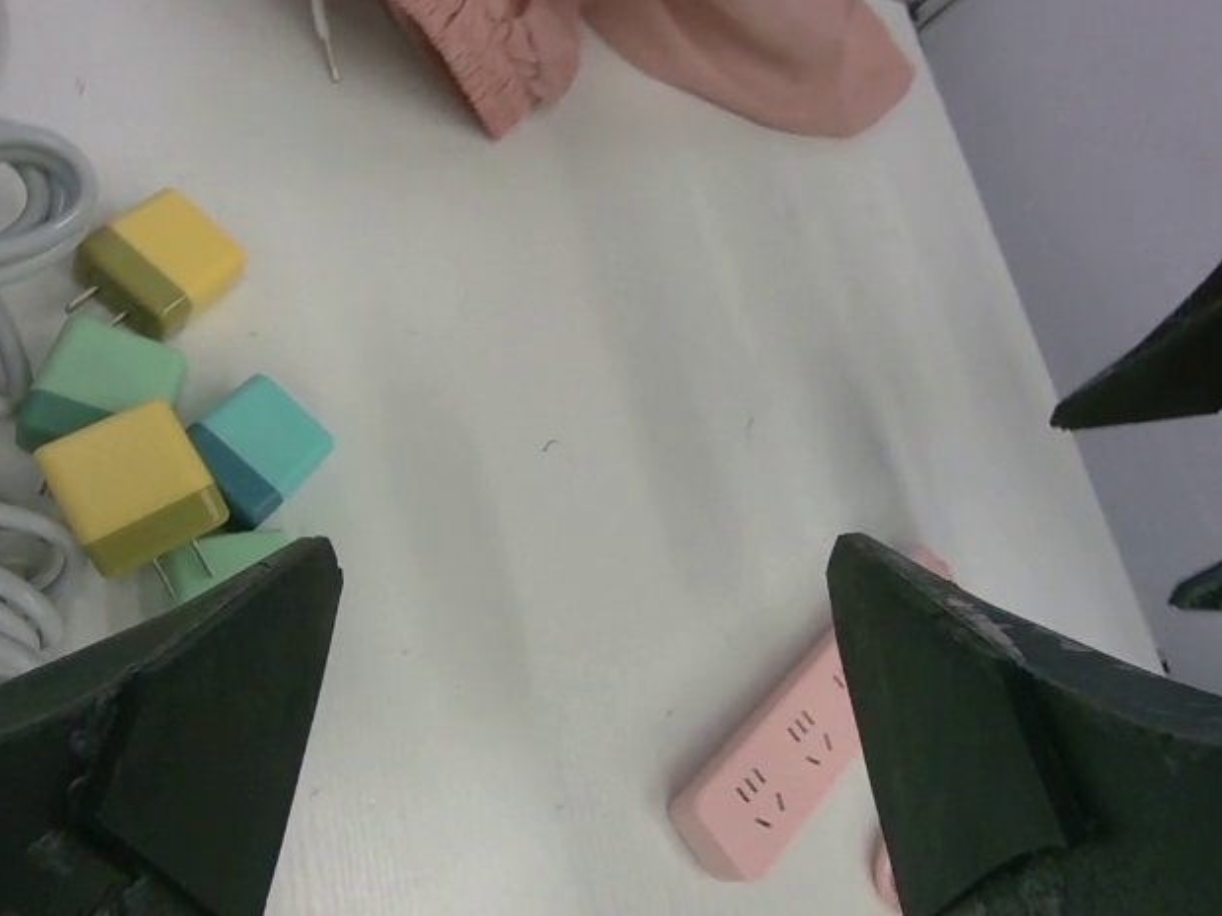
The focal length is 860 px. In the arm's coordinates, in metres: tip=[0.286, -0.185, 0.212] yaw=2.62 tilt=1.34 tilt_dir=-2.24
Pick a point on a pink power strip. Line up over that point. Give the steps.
Pink power strip: at (745, 806)
Where the gripper would land: (291, 692)
Gap right in the picture ≈ 0.189 m
Gap up in the picture ≈ -0.039 m
Picture right, in the arm's axes = (cos(yaw), sin(yaw)) = (cos(2.62), sin(2.62)) = (-0.867, 0.498)
Picture up, in the arm's axes = (-sin(yaw), cos(yaw)) = (-0.498, -0.867)
Move = gap right · picture right + gap up · picture up = 0.189 · (-0.867, 0.498) + (-0.039) · (-0.498, -0.867) = (-0.144, 0.128) m
Target = tip + move = (0.286, -0.185) + (-0.144, 0.128) = (0.142, -0.057) m
Length of the move = √((-0.144)² + 0.128²) = 0.193 m
Lined up to begin with (within 0.02 m)? 0.193 ≥ 0.02, so no
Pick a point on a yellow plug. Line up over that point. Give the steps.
Yellow plug: at (158, 263)
Where the gripper would land: (291, 692)
Gap right in the picture ≈ -0.073 m
Gap up in the picture ≈ 0.141 m
Picture right, in the arm's axes = (cos(yaw), sin(yaw)) = (cos(2.62), sin(2.62)) = (-0.867, 0.498)
Picture up, in the arm's axes = (-sin(yaw), cos(yaw)) = (-0.498, -0.867)
Move = gap right · picture right + gap up · picture up = -0.073 · (-0.867, 0.498) + 0.141 · (-0.498, -0.867) = (-0.007, -0.159) m
Target = tip + move = (0.286, -0.185) + (-0.007, -0.159) = (0.279, -0.344) m
Length of the move = √((-0.007)² + (-0.159)²) = 0.159 m
Lined up to begin with (within 0.02 m)? 0.159 ≥ 0.02, so no
